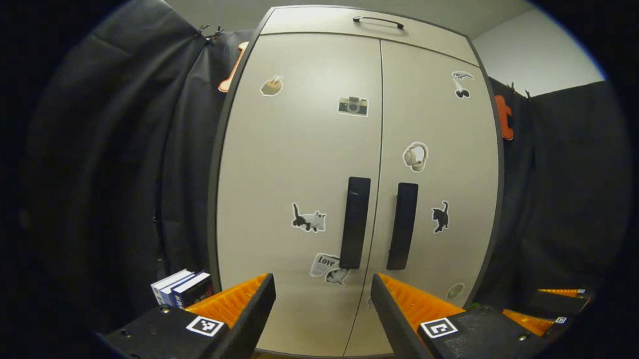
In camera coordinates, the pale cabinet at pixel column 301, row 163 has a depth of 29.4 centimetres.
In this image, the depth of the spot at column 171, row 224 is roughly 59.5 centimetres.
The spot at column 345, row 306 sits 28.4 centimetres from the camera.
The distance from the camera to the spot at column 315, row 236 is 29.0 centimetres.
